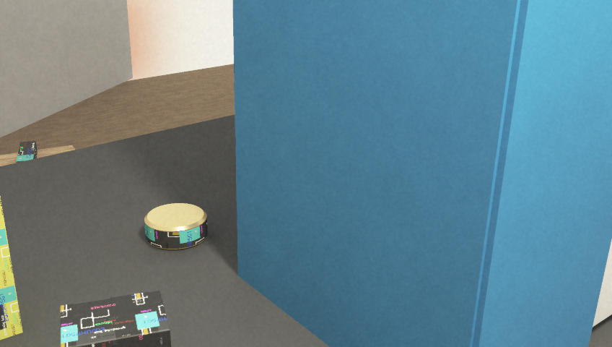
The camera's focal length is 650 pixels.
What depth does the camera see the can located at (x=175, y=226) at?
0.865 m

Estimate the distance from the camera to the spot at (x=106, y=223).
0.947 m

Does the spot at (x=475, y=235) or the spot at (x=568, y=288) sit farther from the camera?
The spot at (x=568, y=288)

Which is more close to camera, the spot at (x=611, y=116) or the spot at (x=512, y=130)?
The spot at (x=512, y=130)

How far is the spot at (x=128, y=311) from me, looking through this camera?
0.527 m

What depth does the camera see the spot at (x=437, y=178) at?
0.516 m

